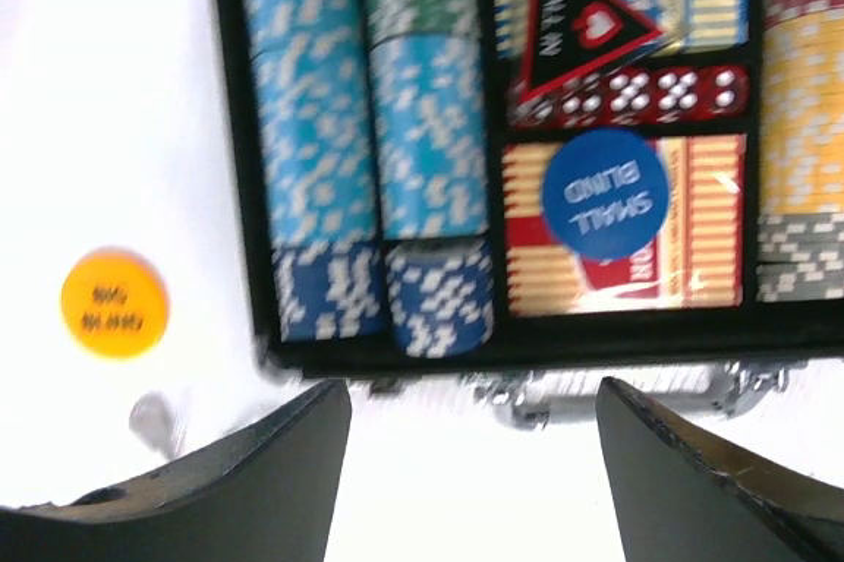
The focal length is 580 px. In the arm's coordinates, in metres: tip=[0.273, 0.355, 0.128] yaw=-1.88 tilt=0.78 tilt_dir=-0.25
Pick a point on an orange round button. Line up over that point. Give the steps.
Orange round button: at (115, 302)
Where the gripper would land: (483, 351)
Error right in the image ≈ -0.168 m
Error up in the image ≈ 0.018 m
Image right, in the arm's axes = (cos(yaw), sin(yaw)) = (cos(-1.88), sin(-1.88)) = (-0.304, -0.953)
Image up, in the arm's axes = (-sin(yaw), cos(yaw)) = (0.953, -0.304)
Move = error right * image right + error up * image up = -0.168 * (-0.304, -0.953) + 0.018 * (0.953, -0.304) = (0.068, 0.155) m
Goal = tip + move = (0.273, 0.355) + (0.068, 0.155) = (0.341, 0.510) m
Distance to move = sqrt(0.068^2 + 0.155^2) = 0.169 m
Lined up before moving (within 0.02 m)? 0.169 >= 0.02, so no
